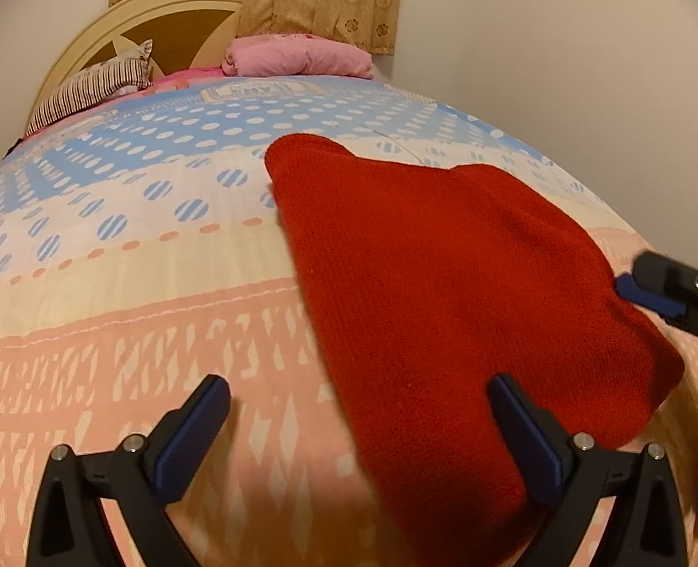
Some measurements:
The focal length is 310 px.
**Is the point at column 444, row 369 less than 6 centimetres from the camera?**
no

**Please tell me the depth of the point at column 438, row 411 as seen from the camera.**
9.6 centimetres

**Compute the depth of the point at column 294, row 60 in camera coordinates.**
84.9 centimetres

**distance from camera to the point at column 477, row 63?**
134.2 centimetres

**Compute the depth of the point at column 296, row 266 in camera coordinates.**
16.3 centimetres

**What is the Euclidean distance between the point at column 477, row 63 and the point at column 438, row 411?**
195.4 centimetres

